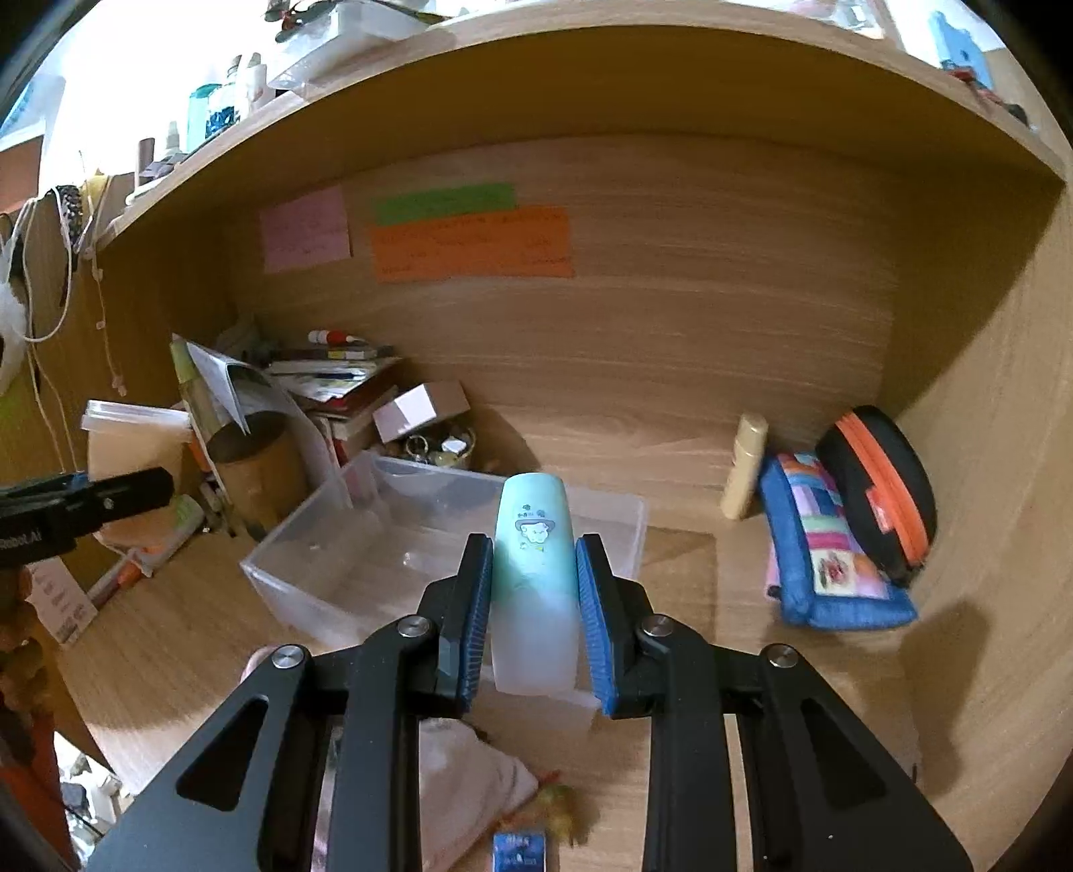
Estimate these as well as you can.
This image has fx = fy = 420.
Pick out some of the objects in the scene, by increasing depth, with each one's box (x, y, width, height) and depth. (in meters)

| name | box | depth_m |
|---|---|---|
| beige cylindrical bottle | [721, 413, 47, 107] | 0.321 |
| brown cylindrical container | [209, 412, 101, 129] | 0.321 |
| orange sticky note | [370, 207, 204, 76] | 0.341 |
| clear plastic bin | [241, 452, 406, 196] | 0.351 |
| white small box | [374, 381, 95, 62] | 0.372 |
| pink sticky note | [260, 186, 91, 88] | 0.382 |

